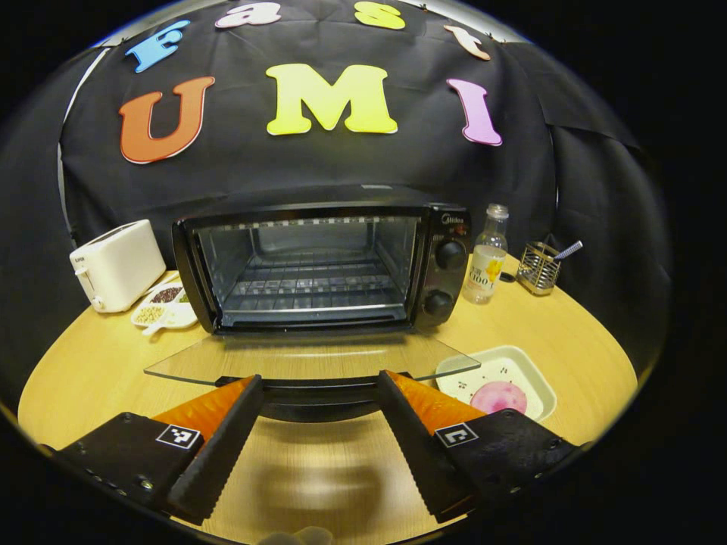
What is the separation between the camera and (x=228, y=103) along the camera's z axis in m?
0.38

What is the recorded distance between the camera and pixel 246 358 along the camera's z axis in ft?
0.82

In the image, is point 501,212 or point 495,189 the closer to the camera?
point 501,212

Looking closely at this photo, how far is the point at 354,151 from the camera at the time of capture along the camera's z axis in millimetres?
515

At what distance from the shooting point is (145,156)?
1.148ft

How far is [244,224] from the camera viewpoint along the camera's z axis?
20.2 cm

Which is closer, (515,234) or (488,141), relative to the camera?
(488,141)

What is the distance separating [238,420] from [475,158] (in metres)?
0.78

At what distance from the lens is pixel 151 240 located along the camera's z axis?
382 mm

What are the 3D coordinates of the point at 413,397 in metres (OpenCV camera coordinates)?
(0.029, 0.074, 0.111)

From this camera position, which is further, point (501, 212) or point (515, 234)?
point (515, 234)

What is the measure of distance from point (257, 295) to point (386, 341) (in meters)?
0.19

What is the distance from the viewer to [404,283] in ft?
0.95

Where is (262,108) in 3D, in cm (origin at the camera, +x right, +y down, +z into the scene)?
(-21.9, -45.7, 41.9)

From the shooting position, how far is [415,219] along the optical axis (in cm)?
24.3

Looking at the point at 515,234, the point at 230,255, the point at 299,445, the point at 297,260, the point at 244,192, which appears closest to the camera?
the point at 299,445

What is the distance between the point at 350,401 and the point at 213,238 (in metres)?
0.25

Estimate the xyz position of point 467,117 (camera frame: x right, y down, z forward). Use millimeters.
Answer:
(337, -515, 531)

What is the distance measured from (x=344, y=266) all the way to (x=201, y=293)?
230 mm

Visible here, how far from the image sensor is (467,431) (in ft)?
0.22

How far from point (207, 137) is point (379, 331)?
1.985ft

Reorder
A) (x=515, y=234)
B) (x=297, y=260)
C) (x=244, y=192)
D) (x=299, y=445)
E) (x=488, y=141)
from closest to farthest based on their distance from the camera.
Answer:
(x=299, y=445), (x=297, y=260), (x=244, y=192), (x=488, y=141), (x=515, y=234)

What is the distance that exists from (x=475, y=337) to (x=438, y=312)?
0.09m
